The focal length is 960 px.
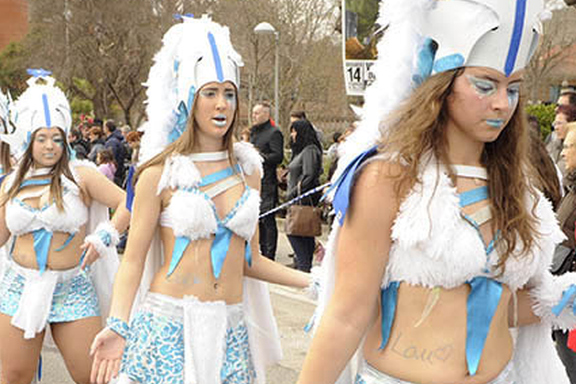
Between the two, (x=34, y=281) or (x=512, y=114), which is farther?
(x=34, y=281)

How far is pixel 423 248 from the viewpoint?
8.02 feet

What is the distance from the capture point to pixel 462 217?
2.50m

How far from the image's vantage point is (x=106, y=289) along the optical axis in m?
5.34

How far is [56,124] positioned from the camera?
5.36 meters

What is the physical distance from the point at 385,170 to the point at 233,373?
157 centimetres

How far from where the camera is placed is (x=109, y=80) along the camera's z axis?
34.7 m

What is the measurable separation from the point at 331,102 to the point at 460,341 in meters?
37.8

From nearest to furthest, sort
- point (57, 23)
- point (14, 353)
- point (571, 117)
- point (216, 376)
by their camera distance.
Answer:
point (216, 376) → point (14, 353) → point (571, 117) → point (57, 23)

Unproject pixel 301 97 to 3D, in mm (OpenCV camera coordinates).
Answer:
(509, -3605, 37192)

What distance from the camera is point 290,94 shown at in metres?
36.3

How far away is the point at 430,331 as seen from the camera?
248cm

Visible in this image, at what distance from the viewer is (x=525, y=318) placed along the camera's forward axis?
2740 millimetres

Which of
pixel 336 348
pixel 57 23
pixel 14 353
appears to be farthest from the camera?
pixel 57 23

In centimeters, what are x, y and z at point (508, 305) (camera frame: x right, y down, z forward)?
(62, 32, 269)

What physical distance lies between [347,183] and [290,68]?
33949 mm

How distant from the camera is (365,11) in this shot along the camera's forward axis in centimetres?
1148

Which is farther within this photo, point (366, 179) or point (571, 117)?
point (571, 117)

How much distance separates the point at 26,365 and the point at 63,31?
31.4 meters

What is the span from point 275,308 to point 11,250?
5.28 m

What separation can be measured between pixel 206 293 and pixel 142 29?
104 ft

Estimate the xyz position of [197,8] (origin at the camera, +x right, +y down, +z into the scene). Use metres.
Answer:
(-3.14, -6.28, 33.64)

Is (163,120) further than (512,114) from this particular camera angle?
Yes
